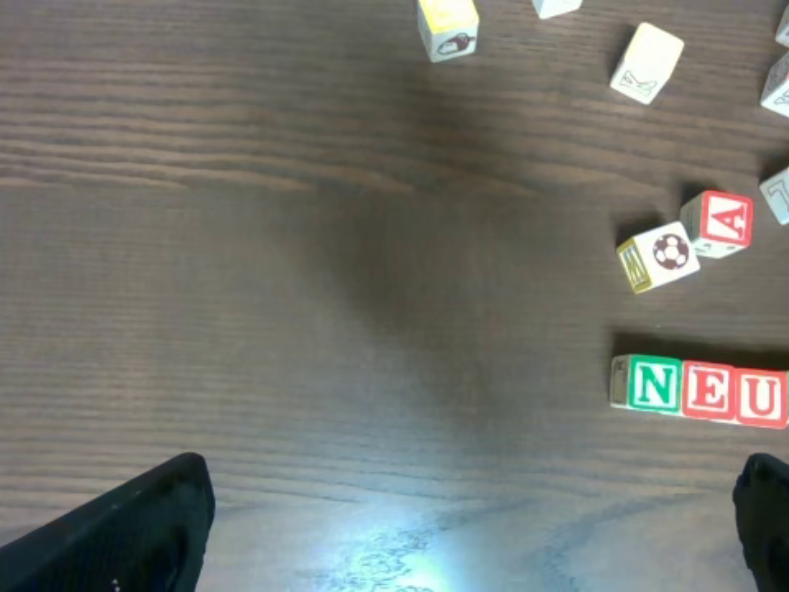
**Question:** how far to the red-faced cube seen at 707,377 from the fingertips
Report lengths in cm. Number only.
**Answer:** 23.5

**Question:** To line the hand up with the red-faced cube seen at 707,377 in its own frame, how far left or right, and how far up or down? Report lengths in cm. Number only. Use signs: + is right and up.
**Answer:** (13.0, -9.5)

